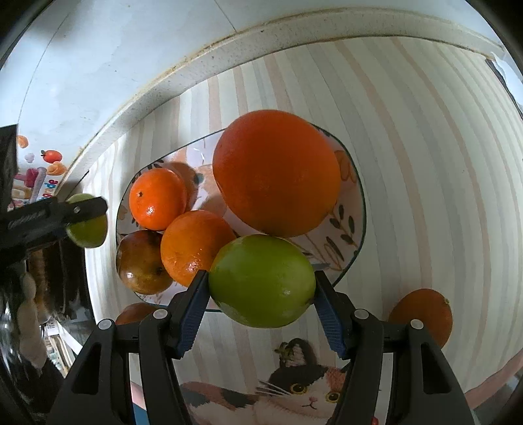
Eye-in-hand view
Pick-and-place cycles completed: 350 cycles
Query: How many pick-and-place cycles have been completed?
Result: 350 cycles have been completed.
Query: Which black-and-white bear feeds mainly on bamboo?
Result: The giant panda
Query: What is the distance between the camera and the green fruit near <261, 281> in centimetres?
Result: ~9.1cm.
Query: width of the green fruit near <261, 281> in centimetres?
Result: ~5.7cm.
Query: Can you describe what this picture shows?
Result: A black gripper holds a round green fruit above a dark-rimmed plate of orange and reddish fruits on a striped cloth with a cat picture, while another gripper at the left holds a greenish item.
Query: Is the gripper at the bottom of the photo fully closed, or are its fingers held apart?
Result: Its fingers are held apart, with a green fruit between them.
